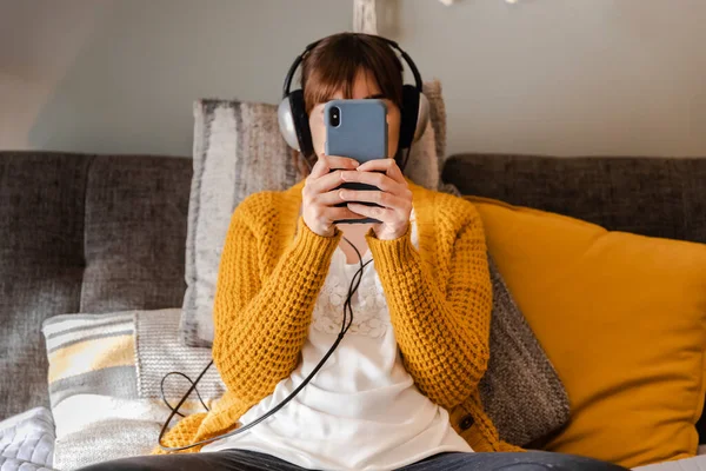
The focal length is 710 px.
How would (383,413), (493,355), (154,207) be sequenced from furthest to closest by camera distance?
(154,207) > (493,355) > (383,413)

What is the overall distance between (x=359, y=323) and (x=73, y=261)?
690 mm

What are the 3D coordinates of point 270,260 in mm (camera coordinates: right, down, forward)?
(-128, 39, 1090)

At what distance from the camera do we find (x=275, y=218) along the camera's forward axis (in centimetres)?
114

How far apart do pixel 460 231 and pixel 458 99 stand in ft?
1.95

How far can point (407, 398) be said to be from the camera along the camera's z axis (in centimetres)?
102

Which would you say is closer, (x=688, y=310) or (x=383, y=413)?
(x=383, y=413)

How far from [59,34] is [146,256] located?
56cm

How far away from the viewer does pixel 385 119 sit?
3.10ft

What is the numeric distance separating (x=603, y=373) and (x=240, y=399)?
610 millimetres

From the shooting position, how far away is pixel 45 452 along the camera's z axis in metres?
1.18

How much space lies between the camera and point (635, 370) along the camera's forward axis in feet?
3.93

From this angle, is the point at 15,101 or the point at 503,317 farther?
the point at 15,101

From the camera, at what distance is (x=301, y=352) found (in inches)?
41.3

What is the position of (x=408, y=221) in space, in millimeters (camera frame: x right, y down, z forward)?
(77, -19, 972)

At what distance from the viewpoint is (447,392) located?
3.42 ft

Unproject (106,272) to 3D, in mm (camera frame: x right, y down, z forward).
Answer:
(-490, 74, 1407)

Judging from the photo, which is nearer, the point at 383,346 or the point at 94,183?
the point at 383,346

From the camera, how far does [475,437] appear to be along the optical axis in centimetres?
111

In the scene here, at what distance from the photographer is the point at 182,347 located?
1316mm

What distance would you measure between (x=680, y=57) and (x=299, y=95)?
3.29 ft

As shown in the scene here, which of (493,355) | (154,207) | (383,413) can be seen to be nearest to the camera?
(383,413)

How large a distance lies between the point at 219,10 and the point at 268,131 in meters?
0.41
